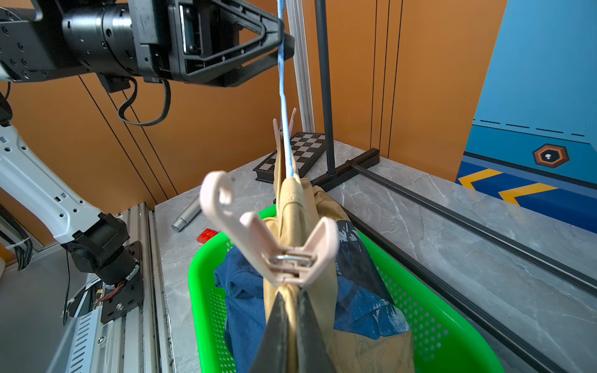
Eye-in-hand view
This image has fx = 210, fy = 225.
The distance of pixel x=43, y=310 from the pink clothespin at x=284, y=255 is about 68.1 cm.
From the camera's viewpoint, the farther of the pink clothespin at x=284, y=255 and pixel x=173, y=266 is pixel x=173, y=266.
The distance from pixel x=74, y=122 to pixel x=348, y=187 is 77.7 cm.
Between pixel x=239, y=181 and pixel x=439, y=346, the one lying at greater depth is pixel x=239, y=181.
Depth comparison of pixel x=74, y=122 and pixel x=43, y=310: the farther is pixel x=74, y=122.
